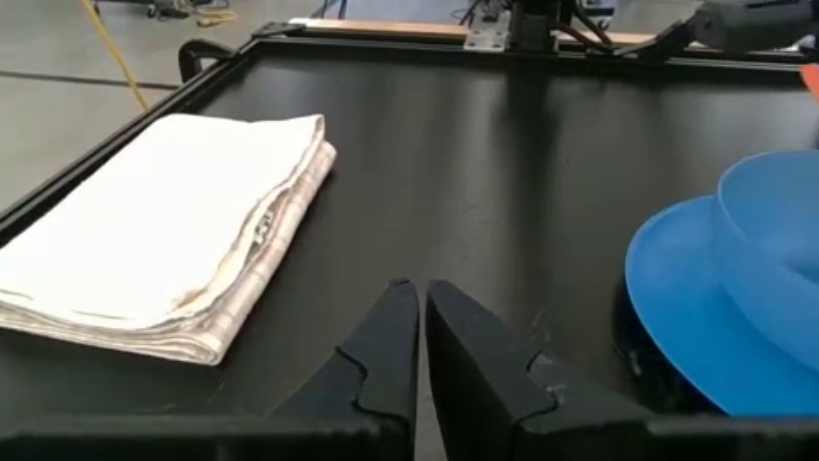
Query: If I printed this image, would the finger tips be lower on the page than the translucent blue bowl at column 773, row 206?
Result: Yes.
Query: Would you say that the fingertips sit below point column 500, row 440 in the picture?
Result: No.
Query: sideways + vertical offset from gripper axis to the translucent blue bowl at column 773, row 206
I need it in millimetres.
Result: Right by 248 millimeters, then down by 61 millimeters.
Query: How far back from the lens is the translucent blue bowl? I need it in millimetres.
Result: 353 millimeters.
